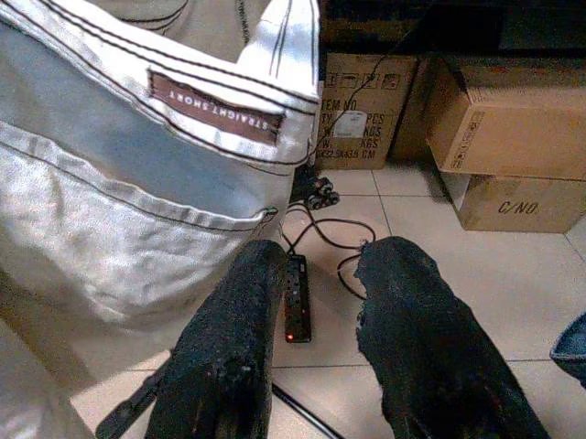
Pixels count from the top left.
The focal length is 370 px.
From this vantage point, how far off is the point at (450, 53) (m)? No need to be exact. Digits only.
0.95

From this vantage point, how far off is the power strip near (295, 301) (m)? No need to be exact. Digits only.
0.90

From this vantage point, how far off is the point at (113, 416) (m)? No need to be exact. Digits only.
0.72

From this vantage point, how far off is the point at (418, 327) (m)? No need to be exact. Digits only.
0.07

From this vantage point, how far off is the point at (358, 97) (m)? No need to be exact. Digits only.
1.07

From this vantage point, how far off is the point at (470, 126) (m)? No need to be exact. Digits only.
0.86

